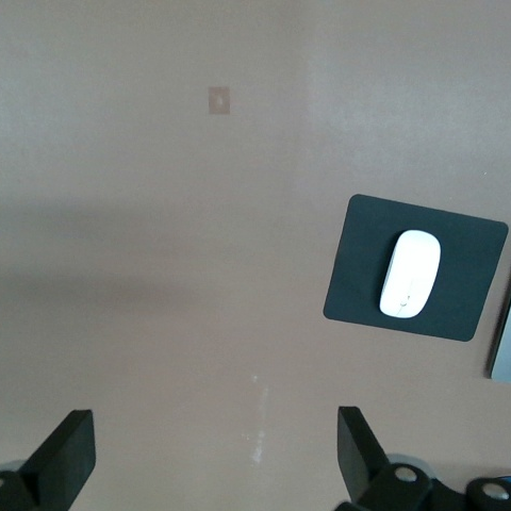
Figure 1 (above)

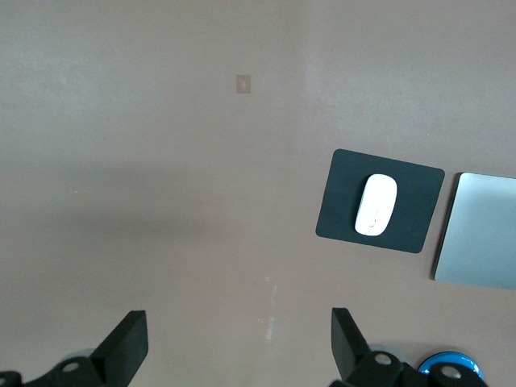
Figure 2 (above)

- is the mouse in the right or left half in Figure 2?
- Right.
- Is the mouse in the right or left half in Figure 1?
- Right.
